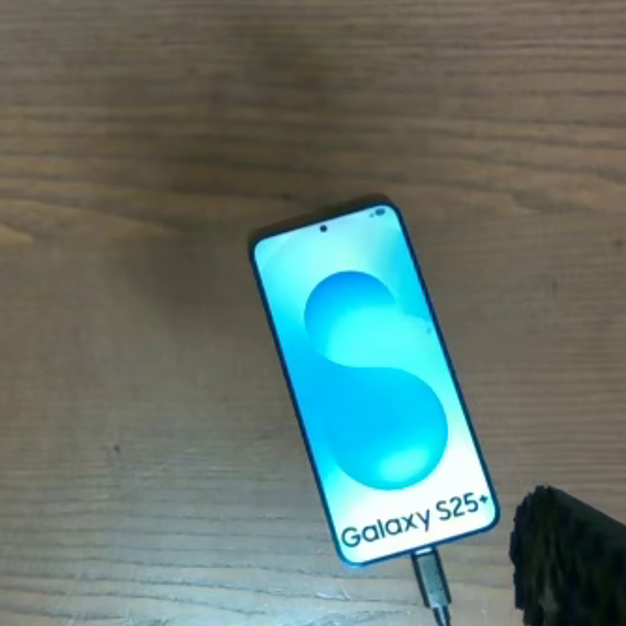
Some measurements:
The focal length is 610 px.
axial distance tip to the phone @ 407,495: 137 millimeters
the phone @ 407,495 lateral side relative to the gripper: right
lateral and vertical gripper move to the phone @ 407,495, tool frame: 81 millimeters to the right, then 123 millimeters down
